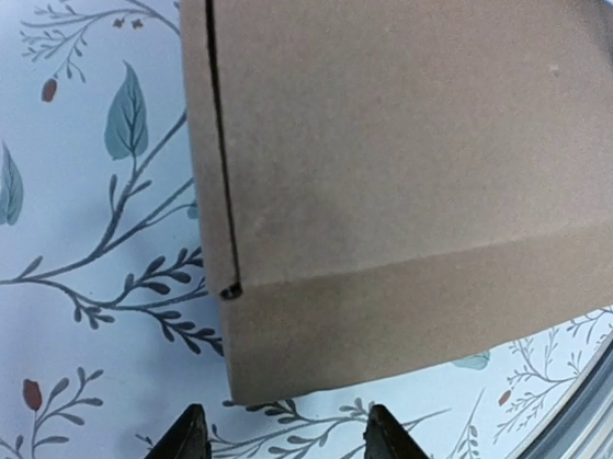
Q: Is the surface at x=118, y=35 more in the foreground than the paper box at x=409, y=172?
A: No
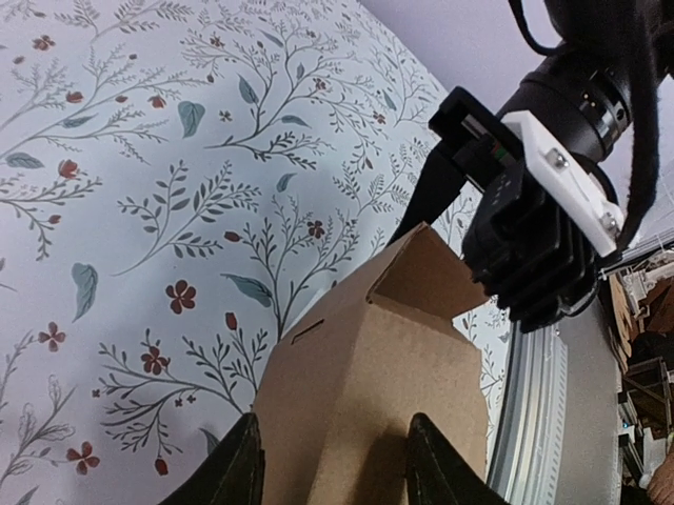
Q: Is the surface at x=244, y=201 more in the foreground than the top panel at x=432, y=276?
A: No
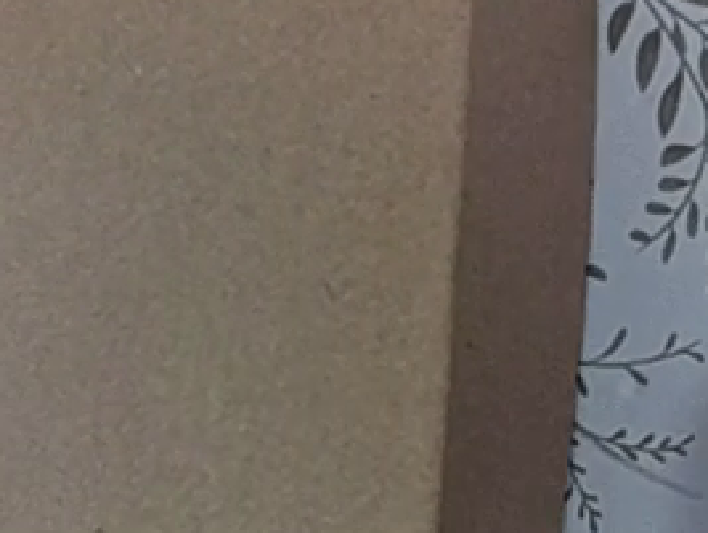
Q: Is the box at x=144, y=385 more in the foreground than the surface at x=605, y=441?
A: Yes
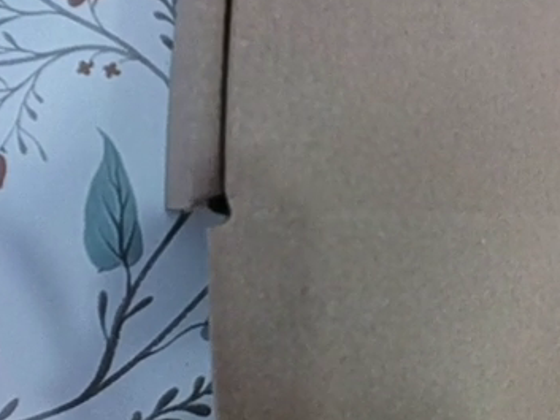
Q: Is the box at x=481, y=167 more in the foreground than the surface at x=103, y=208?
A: Yes
